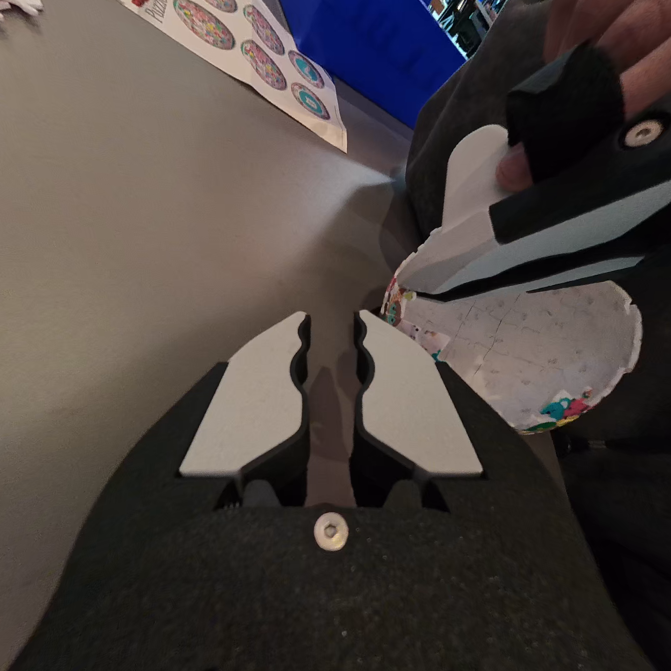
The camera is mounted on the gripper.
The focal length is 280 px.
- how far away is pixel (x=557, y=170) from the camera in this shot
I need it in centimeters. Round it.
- 9 cm
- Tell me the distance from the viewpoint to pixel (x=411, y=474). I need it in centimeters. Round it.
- 6 cm
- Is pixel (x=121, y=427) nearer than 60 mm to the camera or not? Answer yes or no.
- no
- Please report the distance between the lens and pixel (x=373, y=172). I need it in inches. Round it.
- 12 in
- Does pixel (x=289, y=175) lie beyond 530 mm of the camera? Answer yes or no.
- no
